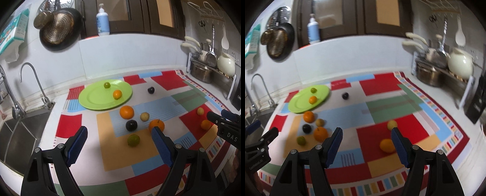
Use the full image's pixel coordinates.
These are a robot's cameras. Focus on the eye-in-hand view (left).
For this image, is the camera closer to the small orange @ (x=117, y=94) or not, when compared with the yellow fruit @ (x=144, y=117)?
No
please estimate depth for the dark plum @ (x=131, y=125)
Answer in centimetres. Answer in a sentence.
The dark plum @ (x=131, y=125) lies at roughly 22.2 cm from the camera.
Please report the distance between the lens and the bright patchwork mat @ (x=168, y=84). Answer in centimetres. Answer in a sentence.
From where the picture was taken, the bright patchwork mat @ (x=168, y=84) is about 42.0 cm away.
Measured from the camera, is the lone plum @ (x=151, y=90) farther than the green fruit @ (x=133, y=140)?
Yes
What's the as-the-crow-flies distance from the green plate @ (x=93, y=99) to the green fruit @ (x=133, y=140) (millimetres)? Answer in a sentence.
A straight line from the green plate @ (x=93, y=99) to the green fruit @ (x=133, y=140) would be 236 mm long.
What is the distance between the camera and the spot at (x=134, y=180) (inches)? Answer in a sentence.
The distance from the camera to the spot at (x=134, y=180) is 5.2 in.
